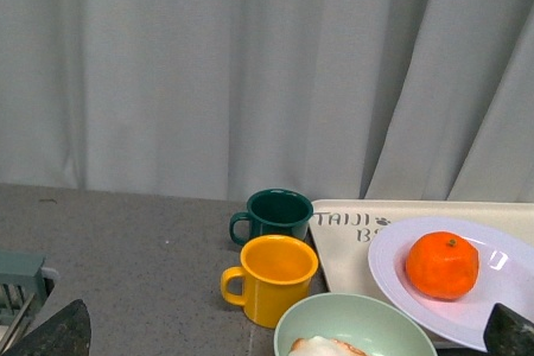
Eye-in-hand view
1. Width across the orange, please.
7.3 centimetres
